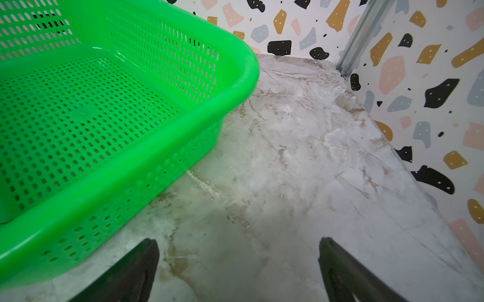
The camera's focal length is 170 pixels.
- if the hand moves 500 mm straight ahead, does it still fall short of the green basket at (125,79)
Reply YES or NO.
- NO
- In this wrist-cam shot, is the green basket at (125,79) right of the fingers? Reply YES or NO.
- NO
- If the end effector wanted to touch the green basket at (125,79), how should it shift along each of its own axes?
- left: 176 mm / up: 63 mm / forward: 214 mm
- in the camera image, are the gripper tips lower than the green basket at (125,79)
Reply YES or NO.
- YES
